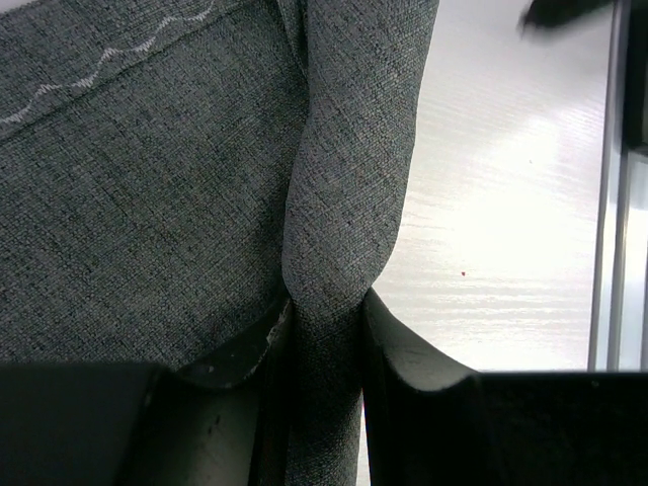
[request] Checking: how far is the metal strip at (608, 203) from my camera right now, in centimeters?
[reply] The depth is 22.5cm.
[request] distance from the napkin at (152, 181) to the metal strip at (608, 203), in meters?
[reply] Looks like 0.237m.
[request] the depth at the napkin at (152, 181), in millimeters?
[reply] That's 132mm.
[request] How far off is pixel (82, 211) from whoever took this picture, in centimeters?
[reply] 12.4cm, roughly.
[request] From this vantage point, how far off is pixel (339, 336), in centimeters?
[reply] It's 12.6cm away.
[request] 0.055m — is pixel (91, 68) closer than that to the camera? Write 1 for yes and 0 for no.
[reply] 0
